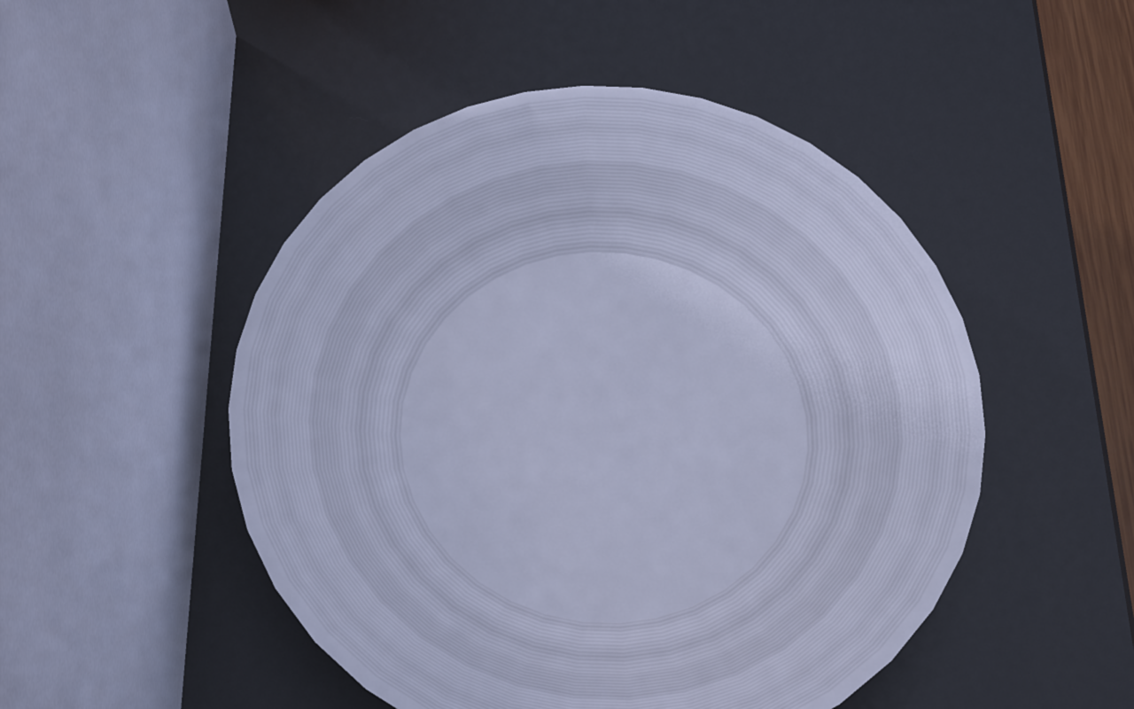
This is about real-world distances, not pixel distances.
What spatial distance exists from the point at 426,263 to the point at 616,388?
0.054 meters

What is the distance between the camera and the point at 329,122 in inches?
15.93

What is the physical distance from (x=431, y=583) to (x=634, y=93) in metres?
0.129

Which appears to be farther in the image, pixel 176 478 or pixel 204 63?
pixel 204 63

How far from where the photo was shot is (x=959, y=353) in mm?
353

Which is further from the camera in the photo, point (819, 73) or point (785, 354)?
point (819, 73)

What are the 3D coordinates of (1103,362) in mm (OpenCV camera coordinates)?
(363, 6, 1072)

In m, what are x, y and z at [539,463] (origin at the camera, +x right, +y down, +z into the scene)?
(-0.006, 0.025, 0.358)

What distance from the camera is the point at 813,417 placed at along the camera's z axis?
1.195ft

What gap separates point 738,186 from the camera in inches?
14.98

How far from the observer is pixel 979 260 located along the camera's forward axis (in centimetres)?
39.0

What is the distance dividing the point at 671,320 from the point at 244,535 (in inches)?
4.36

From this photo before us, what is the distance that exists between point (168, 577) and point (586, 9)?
0.190 m

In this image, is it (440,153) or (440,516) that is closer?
(440,516)

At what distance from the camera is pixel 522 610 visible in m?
0.342

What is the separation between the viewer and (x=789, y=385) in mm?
369

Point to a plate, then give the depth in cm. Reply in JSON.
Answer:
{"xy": [606, 414], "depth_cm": 36.4}

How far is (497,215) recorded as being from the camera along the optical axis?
381 mm
